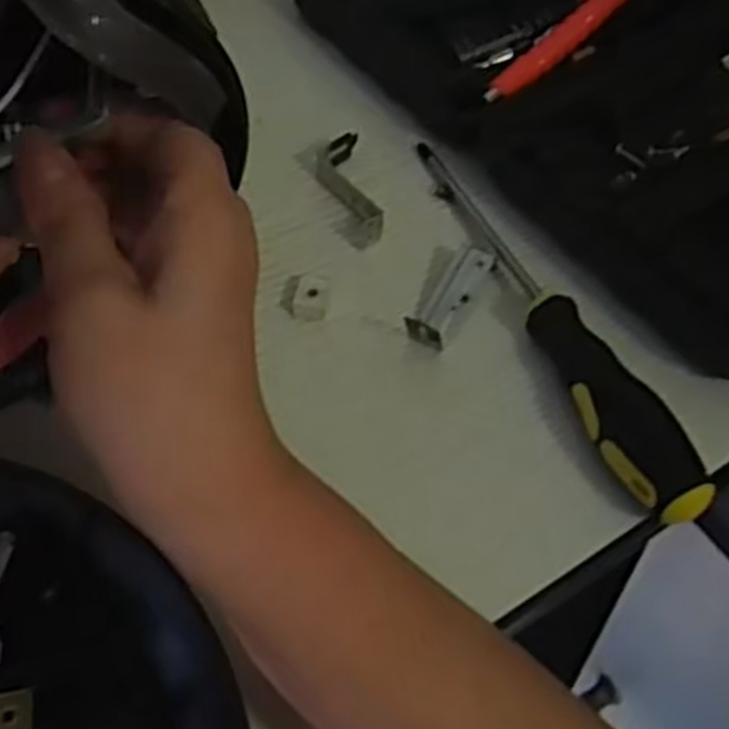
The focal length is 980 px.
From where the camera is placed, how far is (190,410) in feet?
0.82

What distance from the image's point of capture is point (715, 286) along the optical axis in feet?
1.36

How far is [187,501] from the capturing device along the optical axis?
0.826 feet

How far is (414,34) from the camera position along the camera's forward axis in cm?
53.0

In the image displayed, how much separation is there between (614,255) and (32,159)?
0.27 meters

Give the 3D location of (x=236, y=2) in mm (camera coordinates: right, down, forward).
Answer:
(-75, -212, 553)

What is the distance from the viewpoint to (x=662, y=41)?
1.700 feet

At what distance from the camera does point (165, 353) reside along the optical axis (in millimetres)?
246

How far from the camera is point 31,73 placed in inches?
10.31

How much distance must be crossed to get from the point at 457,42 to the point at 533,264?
150 mm

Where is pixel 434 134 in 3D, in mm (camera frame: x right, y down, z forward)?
(35, -117, 487)

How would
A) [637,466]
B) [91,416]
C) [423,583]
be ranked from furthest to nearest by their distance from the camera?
[637,466] → [423,583] → [91,416]

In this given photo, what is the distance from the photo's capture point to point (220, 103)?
0.928 ft

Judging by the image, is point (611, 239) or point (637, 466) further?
point (611, 239)

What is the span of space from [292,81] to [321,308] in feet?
0.52

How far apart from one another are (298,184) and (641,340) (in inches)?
7.04

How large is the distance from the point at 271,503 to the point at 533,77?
1.039 ft

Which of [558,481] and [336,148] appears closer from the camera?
[558,481]

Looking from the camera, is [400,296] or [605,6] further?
[605,6]

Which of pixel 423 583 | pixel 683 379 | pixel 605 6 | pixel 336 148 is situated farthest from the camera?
pixel 605 6

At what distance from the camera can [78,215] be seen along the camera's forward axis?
0.843 ft

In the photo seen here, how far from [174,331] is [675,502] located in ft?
0.67

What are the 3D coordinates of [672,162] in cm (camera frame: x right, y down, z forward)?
(15.3, -10.1, 47.8)
